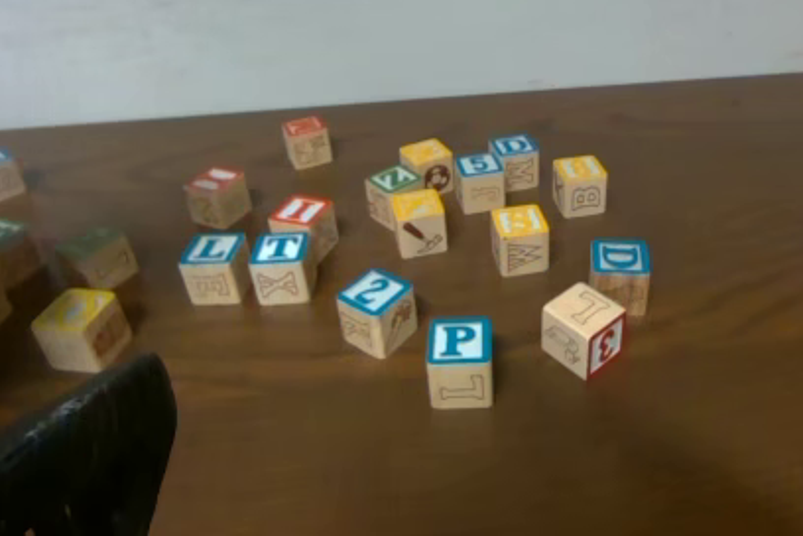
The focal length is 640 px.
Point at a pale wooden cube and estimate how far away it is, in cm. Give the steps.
Pixel: (459, 339)
Edge pixels: (460, 318), (460, 406)
Apparent size = 406 - 318 = 88 px
Actual size ~ 4.1 cm
Distance = focal length * actual size / apparent size = 640 * 4.1 / 88 = 29.8 cm
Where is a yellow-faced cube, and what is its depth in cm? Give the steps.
Pixel: (520, 223)
Edge pixels: (520, 207), (520, 274)
Apparent size = 274 - 207 = 67 px
Actual size ~ 4.0 cm
Distance = focal length * actual size / apparent size = 640 * 4.0 / 67 = 38.2 cm
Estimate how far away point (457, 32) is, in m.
0.595
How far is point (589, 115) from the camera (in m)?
0.577
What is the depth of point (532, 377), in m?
0.318
